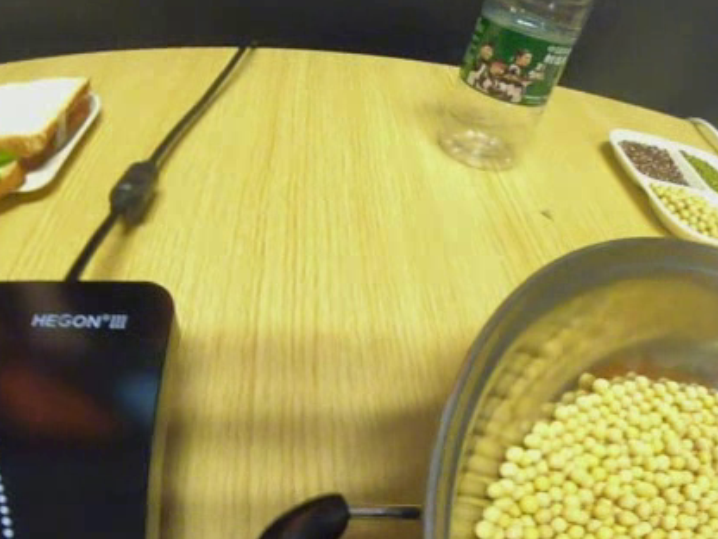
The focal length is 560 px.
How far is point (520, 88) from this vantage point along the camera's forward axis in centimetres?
33.2

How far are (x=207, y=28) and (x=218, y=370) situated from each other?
17.59 inches

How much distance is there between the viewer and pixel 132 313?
0.18 metres

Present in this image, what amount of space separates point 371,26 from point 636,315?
448mm

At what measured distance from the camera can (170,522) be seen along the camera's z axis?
165 mm

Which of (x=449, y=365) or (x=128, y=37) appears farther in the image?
(x=128, y=37)

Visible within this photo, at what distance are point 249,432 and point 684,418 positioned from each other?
0.19 m

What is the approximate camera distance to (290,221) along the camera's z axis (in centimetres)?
30.3

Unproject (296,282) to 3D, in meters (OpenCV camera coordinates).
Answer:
(-0.030, 0.007, 0.265)

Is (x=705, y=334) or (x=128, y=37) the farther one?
(x=128, y=37)

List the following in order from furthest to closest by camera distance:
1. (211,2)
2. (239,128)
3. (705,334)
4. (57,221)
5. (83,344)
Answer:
(211,2)
(239,128)
(57,221)
(705,334)
(83,344)

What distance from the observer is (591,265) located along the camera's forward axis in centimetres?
18.5

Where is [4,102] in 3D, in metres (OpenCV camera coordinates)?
(-0.243, -0.140, 0.309)

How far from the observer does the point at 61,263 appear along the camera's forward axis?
0.840ft

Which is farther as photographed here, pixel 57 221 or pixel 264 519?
pixel 57 221

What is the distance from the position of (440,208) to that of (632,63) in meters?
0.40

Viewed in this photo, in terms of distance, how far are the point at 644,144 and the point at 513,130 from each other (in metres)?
0.17

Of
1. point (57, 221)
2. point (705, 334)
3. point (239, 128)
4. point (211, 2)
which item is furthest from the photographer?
point (211, 2)

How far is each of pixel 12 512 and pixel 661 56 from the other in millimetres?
697

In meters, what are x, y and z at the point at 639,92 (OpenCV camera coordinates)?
(0.321, -0.253, 0.568)

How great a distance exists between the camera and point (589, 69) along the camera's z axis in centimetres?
55.0

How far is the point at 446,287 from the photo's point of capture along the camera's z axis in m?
0.28

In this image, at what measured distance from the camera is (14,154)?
0.915 ft
